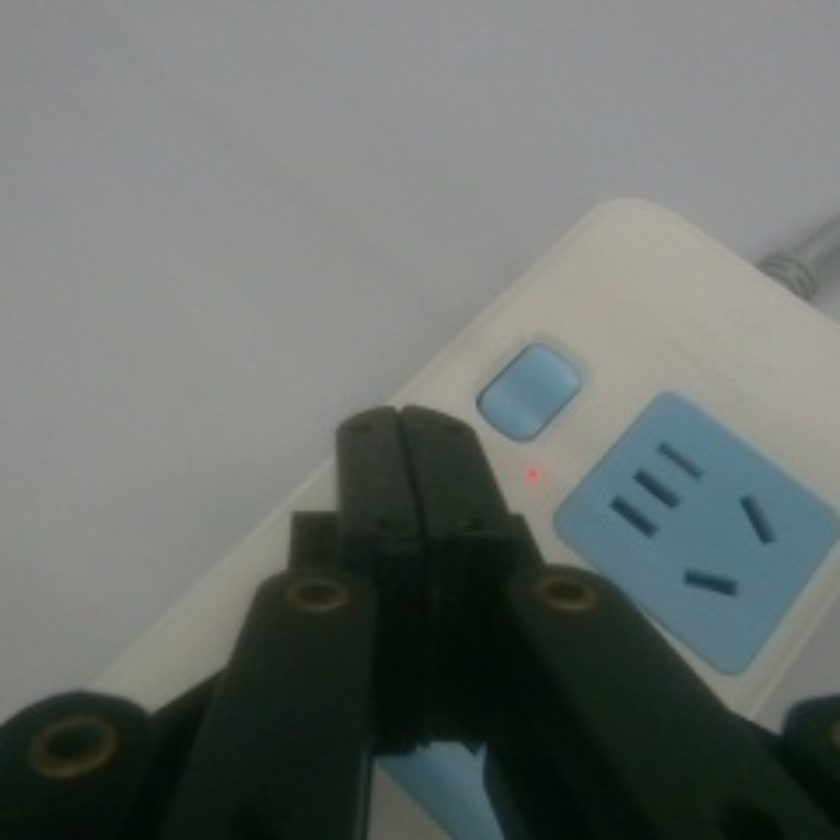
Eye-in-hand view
Prompt: Checking: how far is the power strip near x=705, y=432 from the blue switch button near x=530, y=393?
Response: About 2.9 cm.

Prompt: The blue switch button: how wide?
Response: About 1.1 cm.

Prompt: Please report the distance between the lens and the blue switch button.
Response: About 12.6 cm.

Prompt: Find the depth of the power strip.
Response: About 12.4 cm.

